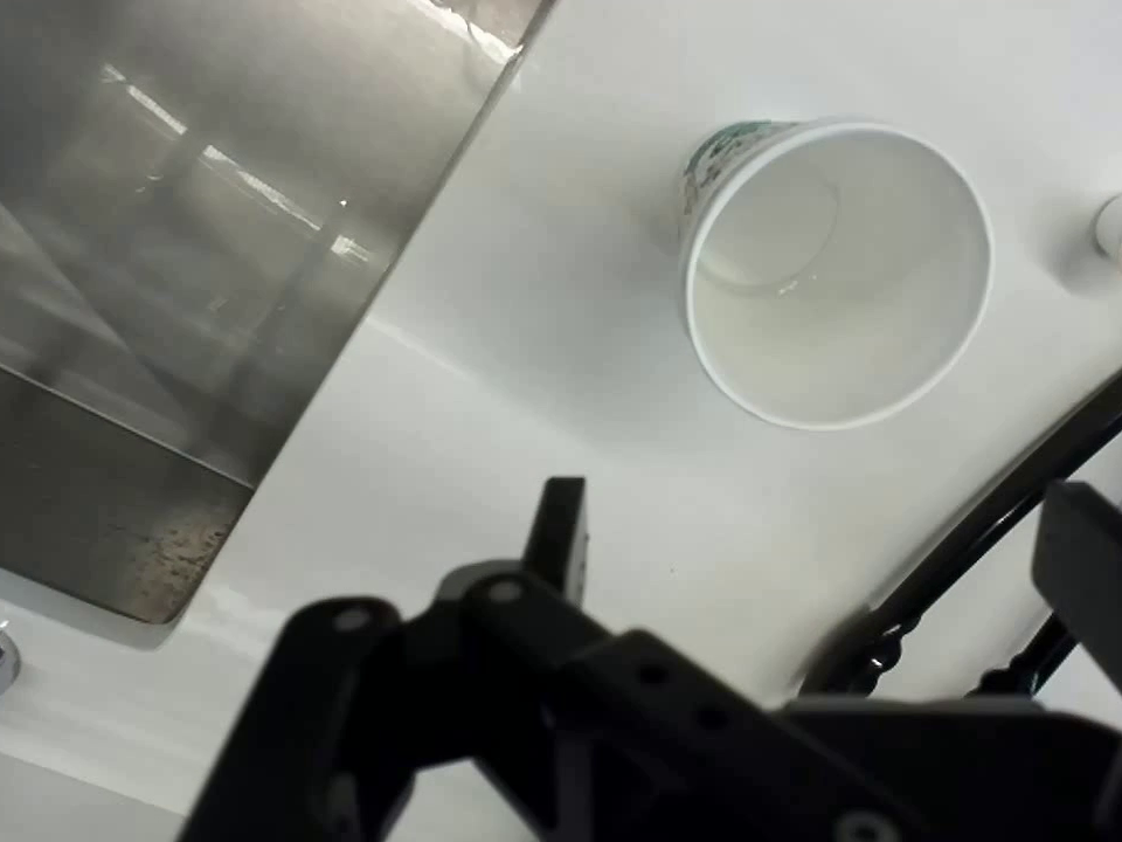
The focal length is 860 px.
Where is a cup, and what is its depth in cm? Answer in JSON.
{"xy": [835, 220], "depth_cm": 35.5}
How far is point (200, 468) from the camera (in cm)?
55.7
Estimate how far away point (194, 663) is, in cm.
42.1
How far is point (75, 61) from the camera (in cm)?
46.2
